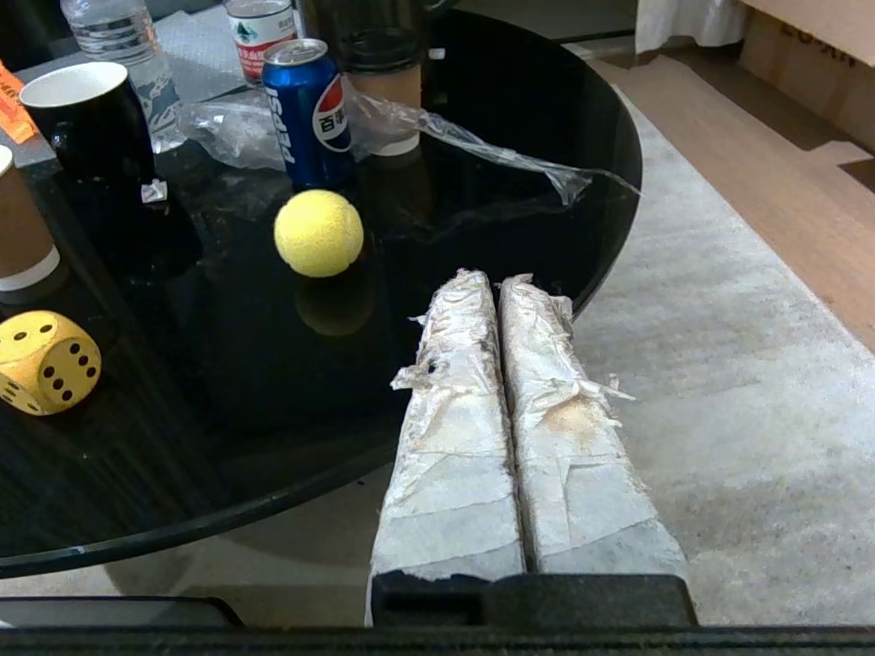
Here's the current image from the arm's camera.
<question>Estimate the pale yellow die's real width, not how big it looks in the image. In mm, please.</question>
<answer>68 mm</answer>
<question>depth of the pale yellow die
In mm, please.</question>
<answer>355 mm</answer>
